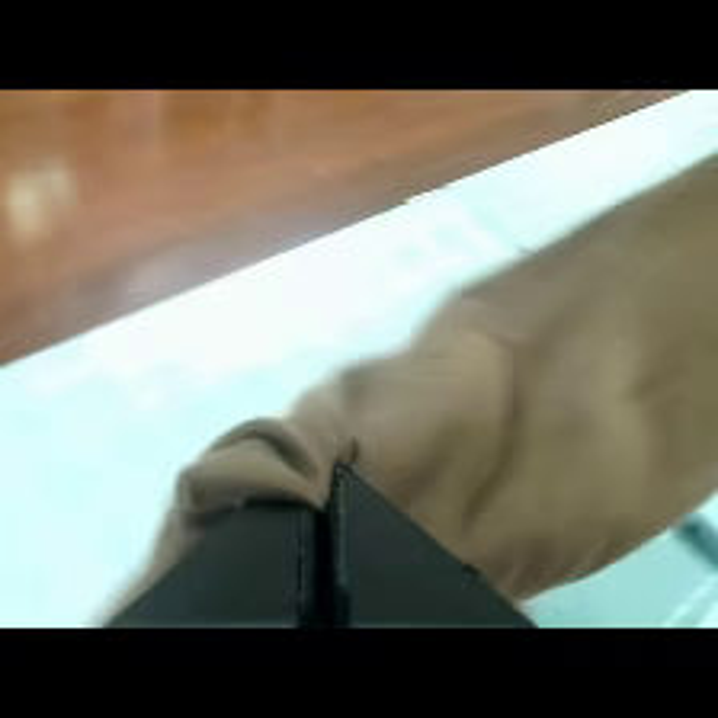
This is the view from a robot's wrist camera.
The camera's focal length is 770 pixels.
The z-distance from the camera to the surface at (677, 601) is 31.4 inches.
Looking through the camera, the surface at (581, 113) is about 54.2 inches away.
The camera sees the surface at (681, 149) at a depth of 52.7 inches.
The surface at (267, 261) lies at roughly 38.4 inches from the camera.
